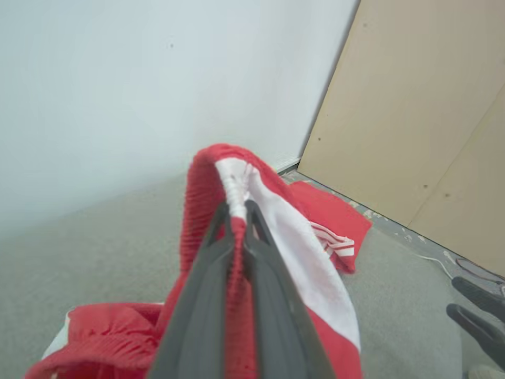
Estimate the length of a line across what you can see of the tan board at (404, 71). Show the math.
Actual span ~ 50.5 cm
Opposite edges: (348, 37), (481, 118)
Apparent span = sqrt((481 - 348)**2 + (118 - 37)**2) = 156 px
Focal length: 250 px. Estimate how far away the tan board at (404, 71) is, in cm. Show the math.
Depth = focal length * actual span / apparent span = 250 * 50.5 / 156 = 80.9 cm
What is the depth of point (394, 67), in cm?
83.9
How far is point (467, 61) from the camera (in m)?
0.703
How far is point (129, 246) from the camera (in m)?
0.333
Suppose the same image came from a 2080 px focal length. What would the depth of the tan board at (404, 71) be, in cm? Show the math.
Depth = focal length * actual span / apparent span = 2080 * 50.5 / 156 = 673.3 cm
